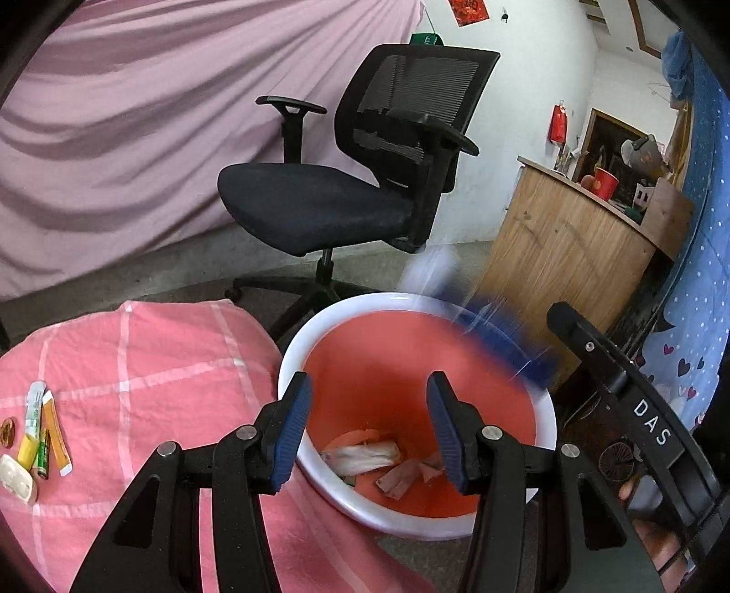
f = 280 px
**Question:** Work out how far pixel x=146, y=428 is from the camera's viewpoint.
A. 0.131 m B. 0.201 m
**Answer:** A. 0.131 m

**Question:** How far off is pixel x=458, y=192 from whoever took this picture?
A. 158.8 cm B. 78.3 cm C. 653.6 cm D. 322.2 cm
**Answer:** A. 158.8 cm

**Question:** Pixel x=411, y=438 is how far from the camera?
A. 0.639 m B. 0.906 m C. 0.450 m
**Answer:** C. 0.450 m

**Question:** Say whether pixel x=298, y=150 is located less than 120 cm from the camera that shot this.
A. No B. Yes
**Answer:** B. Yes

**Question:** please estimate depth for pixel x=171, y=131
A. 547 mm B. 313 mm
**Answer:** A. 547 mm

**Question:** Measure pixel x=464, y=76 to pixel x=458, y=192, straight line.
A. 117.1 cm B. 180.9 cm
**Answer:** A. 117.1 cm

